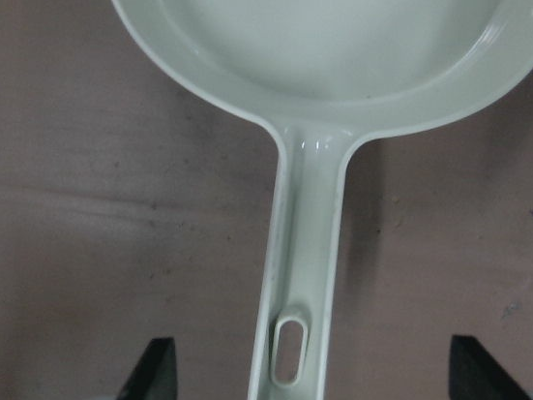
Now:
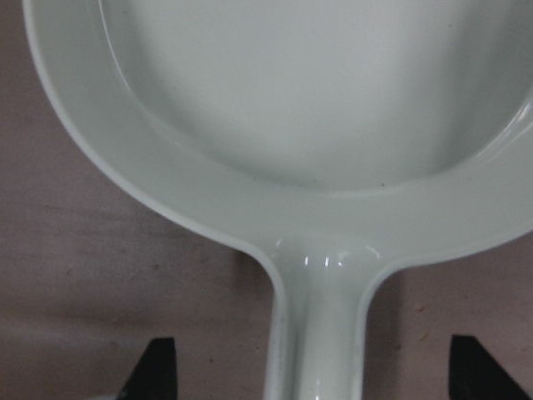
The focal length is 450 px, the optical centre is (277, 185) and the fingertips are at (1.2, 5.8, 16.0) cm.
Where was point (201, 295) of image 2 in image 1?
[221, 186]
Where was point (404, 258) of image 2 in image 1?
[374, 135]
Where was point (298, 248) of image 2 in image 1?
[297, 132]
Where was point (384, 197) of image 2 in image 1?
[368, 105]
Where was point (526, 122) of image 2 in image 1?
[489, 41]
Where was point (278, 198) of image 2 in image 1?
[285, 105]
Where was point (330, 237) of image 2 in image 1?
[321, 126]
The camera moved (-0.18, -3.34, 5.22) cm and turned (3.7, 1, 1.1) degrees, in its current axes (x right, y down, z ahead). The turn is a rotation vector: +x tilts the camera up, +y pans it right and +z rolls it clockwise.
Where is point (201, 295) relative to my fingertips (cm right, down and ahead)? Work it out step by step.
Match in image 1: (221, 186)
Lens distortion: small
Corrected for the turn = (221, 186) rotated by (-3.7, -1, -1.1) degrees = (213, 216)
Parallax in y = 216 - 295 = -79 px
Pixels from centre = 216 - 185 = 31 px
Depth = (focal length · move down - pixels from centre · move ahead) / parallax = (450 · (-3.34) - 31 · 5.22) / (-79) = (-1503 - 161.82) / (-79) = -1664.82 / (-79) = 21.1 cm
Right of the camera = (x - centre x) · depth / focal length = (201 - 277) · 21.1 / 450 = -3.6 cm
Down from the camera = (y - centre y) · depth / focal length = (295 - 185) · 21.1 / 450 = 5.2 cm
Offset = (right, down, depth) - fingertips = (-3.6, 5.2, 21.1) - (1.2, 5.8, 16.0) = (-4.8, -0.6, 5.1) cm
If I closed now, would that point be between the fingertips? no
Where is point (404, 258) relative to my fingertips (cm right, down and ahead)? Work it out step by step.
Match in image 1: (374, 135)
Lens distortion: small
Corrected for the turn = (374, 135) rotated by (-3.7, -1, -1.1) degrees = (365, 163)
Parallax in y = 163 - 258 = -95 px
Pixels from centre = 163 - 185 = -22 px
Depth = (focal length · move down - pixels from centre · move ahead) / parallax = (450 · (-3.34) - (-22) · 5.22) / (-95) = (-1503 - (-114.84)) / (-95) = -1388.16 / (-95) = 14.6 cm
Right of the camera = (x - centre x) · depth / focal length = (404 - 277) · 14.6 / 450 = 4.1 cm
Down from the camera = (y - centre y) · depth / focal length = (258 - 185) · 14.6 / 450 = 2.4 cm
Offset = (right, down, depth) - fingertips = (4.1, 2.4, 14.6) - (1.2, 5.8, 16.0) = (2.9, -3.4, -1.4) cm
If I closed now, would that point be between the fingertips? no
